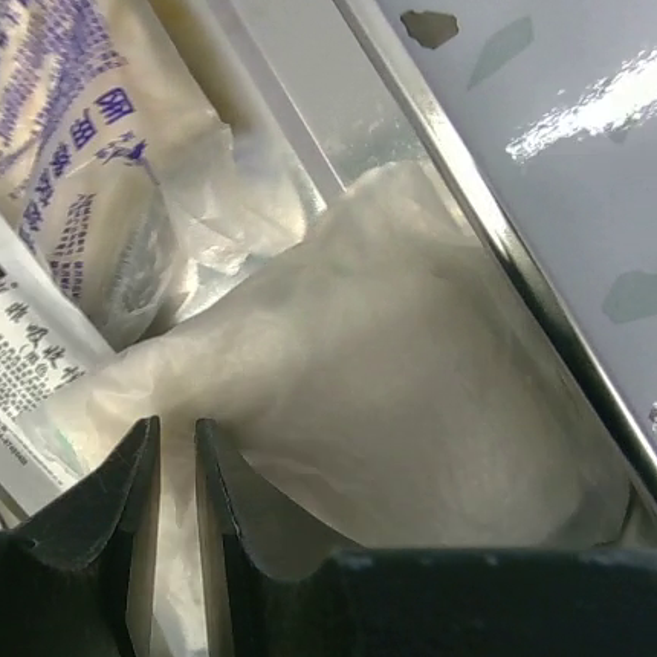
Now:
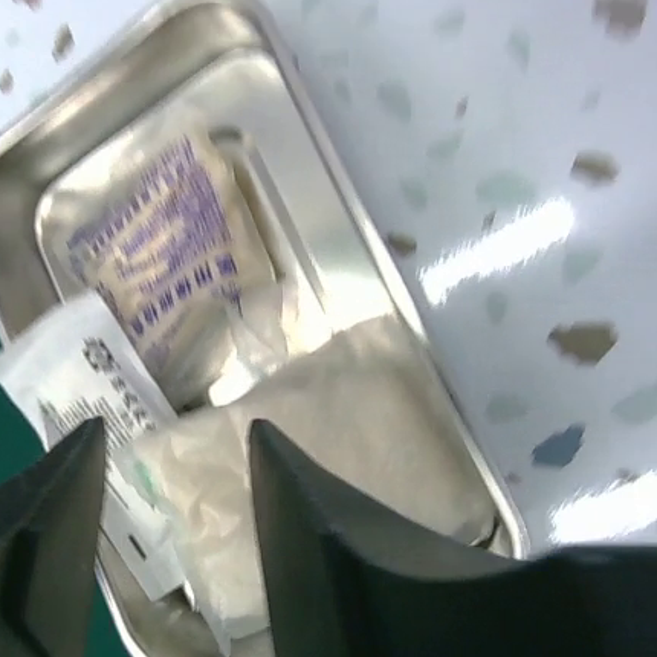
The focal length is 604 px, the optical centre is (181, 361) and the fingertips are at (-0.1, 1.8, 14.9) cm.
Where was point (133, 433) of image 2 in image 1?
[49, 383]
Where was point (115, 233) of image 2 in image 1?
out of view
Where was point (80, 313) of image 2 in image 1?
out of view
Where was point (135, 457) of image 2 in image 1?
[50, 421]
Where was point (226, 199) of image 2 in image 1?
[111, 1]
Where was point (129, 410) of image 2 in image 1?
[38, 350]
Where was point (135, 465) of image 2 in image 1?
[53, 432]
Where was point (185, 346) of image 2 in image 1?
[114, 250]
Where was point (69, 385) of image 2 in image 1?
out of view
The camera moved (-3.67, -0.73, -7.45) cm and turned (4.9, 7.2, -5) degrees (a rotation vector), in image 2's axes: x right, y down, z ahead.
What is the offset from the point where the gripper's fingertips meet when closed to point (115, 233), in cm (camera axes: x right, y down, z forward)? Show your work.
In image 1: out of view, so can't triangulate
Depth ≈ 25.4 cm
Right of the camera = (x - centre x) * depth / focal length = (115 - 181) * 25.4 / 604 = -2.8 cm
Down from the camera = (y - centre y) * depth / focal length = (233 - 361) * 25.4 / 604 = -5.4 cm
Offset = (right, down, depth) - fingertips = (-2.8, -5.4, 25.4) - (-0.1, 1.8, 14.9) = (-2.7, -7.2, 10.5) cm
Would the fingertips close on that exact spot? no
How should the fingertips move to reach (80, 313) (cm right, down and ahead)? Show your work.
In image 1: out of view, so can't triangulate
Depth ≈ 24.5 cm
Right of the camera = (x - centre x) * depth / focal length = (80 - 181) * 24.5 / 604 = -4.1 cm
Down from the camera = (y - centre y) * depth / focal length = (313 - 361) * 24.5 / 604 = -1.9 cm
Offset = (right, down, depth) - fingertips = (-4.1, -1.9, 24.5) - (-0.1, 1.8, 14.9) = (-4.0, -3.7, 9.6) cm
Would the fingertips close on that exact spot? no
